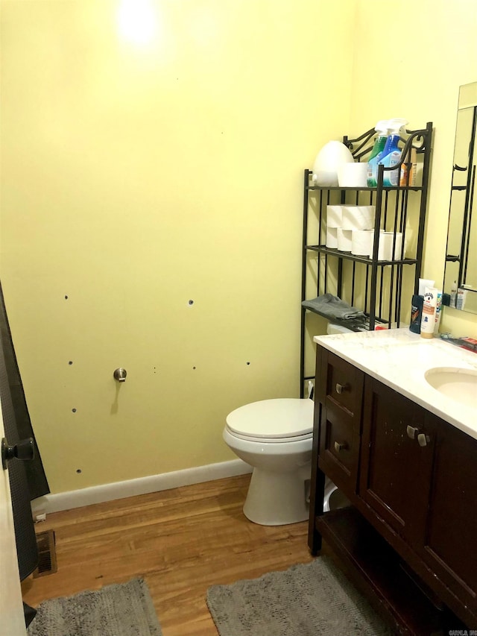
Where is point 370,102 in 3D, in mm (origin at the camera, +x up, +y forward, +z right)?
(936, 2234, 575)

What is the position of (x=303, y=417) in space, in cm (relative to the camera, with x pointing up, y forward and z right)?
(-43, 220, 28)

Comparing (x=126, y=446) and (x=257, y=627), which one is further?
(x=126, y=446)

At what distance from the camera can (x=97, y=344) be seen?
7.33 feet

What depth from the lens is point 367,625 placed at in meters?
1.67

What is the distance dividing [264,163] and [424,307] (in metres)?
0.98

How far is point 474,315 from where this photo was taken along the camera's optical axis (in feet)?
5.81

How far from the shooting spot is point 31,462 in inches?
84.7

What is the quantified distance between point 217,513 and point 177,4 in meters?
2.14

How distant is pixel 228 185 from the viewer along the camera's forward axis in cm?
229

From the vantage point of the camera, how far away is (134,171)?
2139 millimetres

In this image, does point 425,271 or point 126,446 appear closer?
point 425,271

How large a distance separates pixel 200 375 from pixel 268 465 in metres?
0.56

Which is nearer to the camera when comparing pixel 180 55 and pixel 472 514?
pixel 472 514

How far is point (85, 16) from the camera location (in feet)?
6.40

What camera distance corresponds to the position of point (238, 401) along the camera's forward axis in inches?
99.7

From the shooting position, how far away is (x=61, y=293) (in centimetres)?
213

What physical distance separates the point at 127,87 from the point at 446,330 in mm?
1558

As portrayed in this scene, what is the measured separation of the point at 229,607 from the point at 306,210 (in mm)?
1668

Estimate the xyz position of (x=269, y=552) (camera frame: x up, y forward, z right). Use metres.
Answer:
(-0.93, 2.03, 0.12)

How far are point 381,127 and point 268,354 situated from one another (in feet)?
3.74

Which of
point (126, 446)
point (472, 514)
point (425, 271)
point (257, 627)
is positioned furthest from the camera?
point (126, 446)

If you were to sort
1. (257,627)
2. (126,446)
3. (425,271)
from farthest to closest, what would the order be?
1. (126,446)
2. (425,271)
3. (257,627)
